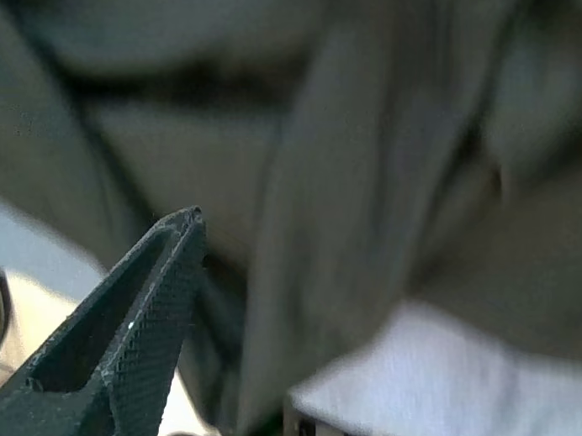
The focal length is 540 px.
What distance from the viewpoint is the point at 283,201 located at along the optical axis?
0.166 m

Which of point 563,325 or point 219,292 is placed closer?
point 563,325

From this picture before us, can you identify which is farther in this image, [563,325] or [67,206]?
[67,206]

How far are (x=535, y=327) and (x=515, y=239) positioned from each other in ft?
0.098

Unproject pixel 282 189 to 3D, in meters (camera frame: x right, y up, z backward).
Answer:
(-0.002, 0.008, -0.165)

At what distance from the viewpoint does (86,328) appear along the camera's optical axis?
8.4cm

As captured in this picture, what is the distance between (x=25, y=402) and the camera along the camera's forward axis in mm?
73

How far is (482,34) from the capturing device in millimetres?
129

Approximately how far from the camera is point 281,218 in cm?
16.8

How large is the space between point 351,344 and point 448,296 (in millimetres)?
39

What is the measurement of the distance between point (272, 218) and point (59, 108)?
0.287ft

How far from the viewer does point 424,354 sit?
205mm

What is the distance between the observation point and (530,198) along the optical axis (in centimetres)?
14.2

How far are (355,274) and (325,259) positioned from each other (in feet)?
0.034

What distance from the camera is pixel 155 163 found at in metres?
0.193

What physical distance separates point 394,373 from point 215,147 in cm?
11.6

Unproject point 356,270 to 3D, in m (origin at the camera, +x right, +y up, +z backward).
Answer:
(0.021, -0.017, -0.167)

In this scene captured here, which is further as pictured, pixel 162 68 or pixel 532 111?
pixel 162 68

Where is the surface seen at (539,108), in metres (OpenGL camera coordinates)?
(0.063, 0.028, -0.130)

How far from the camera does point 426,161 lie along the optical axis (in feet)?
0.461

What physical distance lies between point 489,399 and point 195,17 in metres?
0.171
